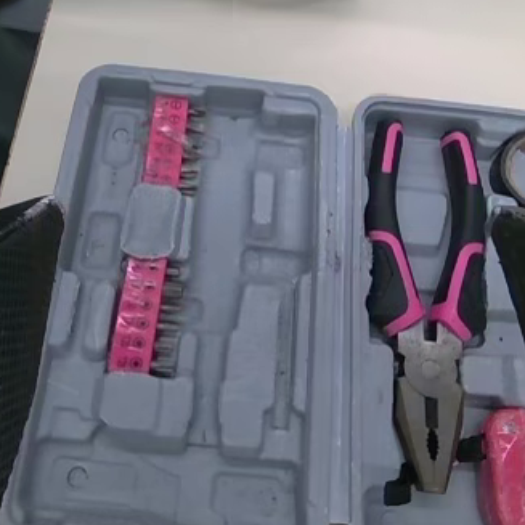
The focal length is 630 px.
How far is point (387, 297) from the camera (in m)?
0.251
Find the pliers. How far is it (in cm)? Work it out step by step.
Position in the image: (427, 339)
Opposite edges: (366, 307), (485, 307)
Apparent size = 485 − 366 = 119 px
Real size ≈ 4.9 cm
Distance = focal length × real size / apparent size = 630 × 4.9 / 119 = 25.9 cm
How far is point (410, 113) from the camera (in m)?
0.284
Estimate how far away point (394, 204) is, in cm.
26.9
